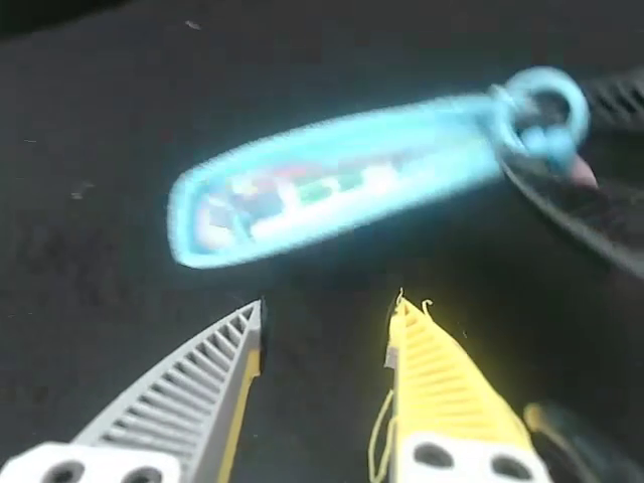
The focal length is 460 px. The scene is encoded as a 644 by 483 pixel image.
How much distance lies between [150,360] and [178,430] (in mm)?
280

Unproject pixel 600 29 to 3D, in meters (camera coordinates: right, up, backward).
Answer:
(0.251, 0.179, -0.395)

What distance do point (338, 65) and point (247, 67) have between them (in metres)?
0.087

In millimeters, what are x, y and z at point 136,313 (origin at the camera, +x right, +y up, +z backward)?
(-135, -60, -357)

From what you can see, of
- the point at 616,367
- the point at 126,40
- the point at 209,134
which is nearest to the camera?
the point at 616,367

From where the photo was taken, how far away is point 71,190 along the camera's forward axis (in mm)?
411

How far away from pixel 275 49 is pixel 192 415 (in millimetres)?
411

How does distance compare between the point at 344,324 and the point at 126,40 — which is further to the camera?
the point at 126,40

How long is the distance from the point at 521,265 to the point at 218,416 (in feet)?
0.960

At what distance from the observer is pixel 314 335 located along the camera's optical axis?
0.331m

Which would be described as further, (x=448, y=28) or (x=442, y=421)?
(x=448, y=28)

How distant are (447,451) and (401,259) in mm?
272

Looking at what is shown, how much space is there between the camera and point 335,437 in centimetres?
30.3

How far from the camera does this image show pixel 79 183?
413 mm

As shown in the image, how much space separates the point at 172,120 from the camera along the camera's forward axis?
1.395ft

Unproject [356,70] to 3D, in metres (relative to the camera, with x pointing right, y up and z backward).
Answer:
(0.042, 0.149, -0.415)

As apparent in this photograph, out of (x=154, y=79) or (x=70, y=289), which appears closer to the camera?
(x=70, y=289)

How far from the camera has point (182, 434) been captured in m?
0.083

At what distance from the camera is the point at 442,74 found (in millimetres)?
400

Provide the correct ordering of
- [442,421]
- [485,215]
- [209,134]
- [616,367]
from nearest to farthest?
1. [442,421]
2. [616,367]
3. [485,215]
4. [209,134]

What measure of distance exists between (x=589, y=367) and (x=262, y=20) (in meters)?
0.408

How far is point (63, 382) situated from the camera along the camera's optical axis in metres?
0.344

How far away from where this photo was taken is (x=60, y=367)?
0.349 metres
